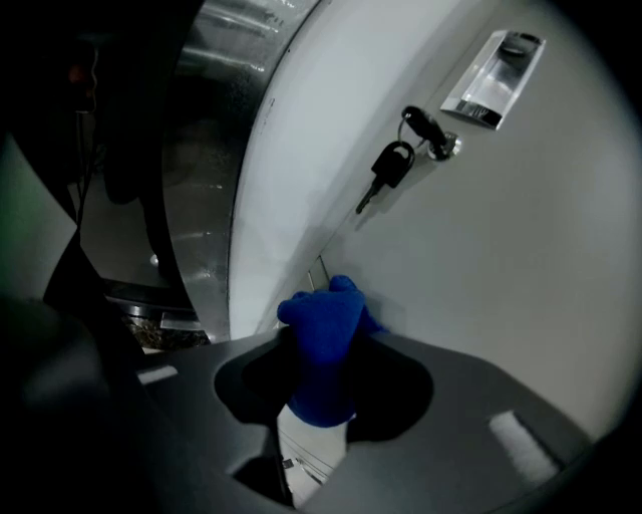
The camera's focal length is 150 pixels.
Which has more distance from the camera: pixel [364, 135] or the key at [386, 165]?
pixel [364, 135]
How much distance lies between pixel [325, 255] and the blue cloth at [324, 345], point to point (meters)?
0.096
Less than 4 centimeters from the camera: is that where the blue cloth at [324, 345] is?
no
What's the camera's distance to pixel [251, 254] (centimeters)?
22.0
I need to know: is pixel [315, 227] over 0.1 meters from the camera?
yes
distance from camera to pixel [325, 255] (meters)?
0.157
